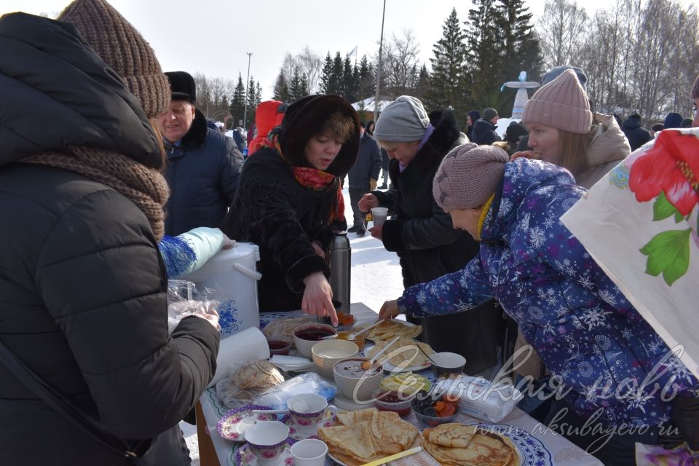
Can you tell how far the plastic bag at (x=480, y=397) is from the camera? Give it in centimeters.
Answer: 158.6 centimeters.
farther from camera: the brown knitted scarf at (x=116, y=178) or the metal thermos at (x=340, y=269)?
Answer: The metal thermos.
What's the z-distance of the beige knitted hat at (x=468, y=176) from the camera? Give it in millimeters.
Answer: 1728 millimeters.
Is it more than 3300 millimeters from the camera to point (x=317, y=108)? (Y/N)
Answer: N.
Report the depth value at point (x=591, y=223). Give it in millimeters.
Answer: 1322 millimeters.
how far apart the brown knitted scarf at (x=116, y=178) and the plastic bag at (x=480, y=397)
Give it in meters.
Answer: 1.018 meters.
